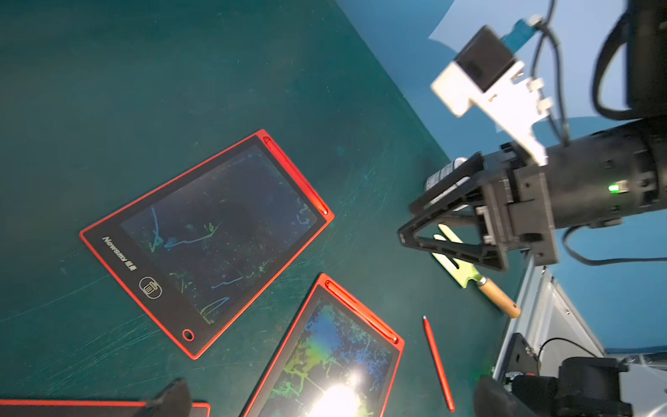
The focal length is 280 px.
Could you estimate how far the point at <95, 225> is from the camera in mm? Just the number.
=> 246
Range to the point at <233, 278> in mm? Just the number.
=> 287
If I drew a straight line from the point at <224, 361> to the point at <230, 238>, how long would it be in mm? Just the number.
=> 111
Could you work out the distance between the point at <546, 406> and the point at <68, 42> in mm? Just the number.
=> 680
